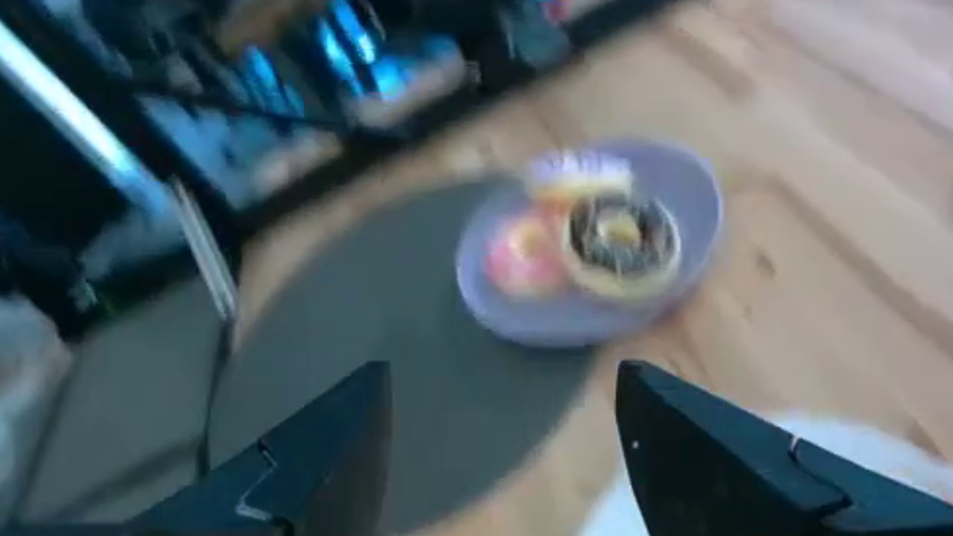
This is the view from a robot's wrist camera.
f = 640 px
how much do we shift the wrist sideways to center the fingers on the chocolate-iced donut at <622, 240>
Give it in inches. Right 3.8 inches.
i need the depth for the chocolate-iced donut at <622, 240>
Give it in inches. Around 16.3 inches.
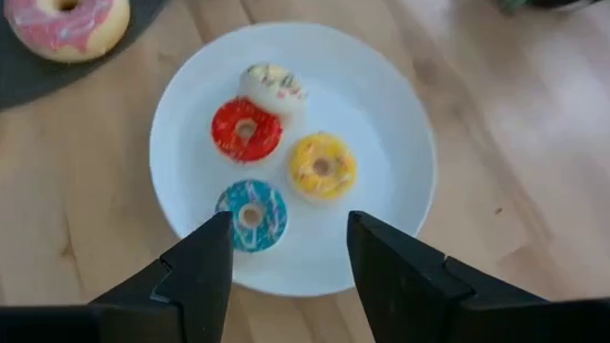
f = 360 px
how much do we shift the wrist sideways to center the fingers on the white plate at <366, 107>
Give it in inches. Right 2.7 inches.
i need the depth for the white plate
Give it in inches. Around 11.0 inches.
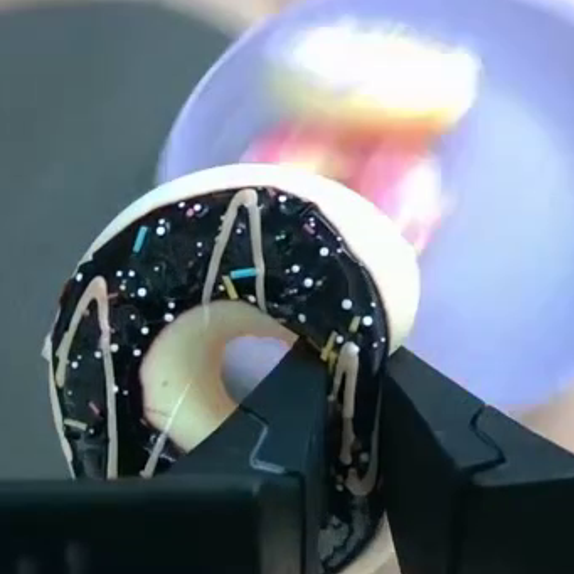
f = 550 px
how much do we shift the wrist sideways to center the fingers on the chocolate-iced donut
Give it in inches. Left 0.8 inches.
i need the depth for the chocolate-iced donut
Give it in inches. Around 3.7 inches.
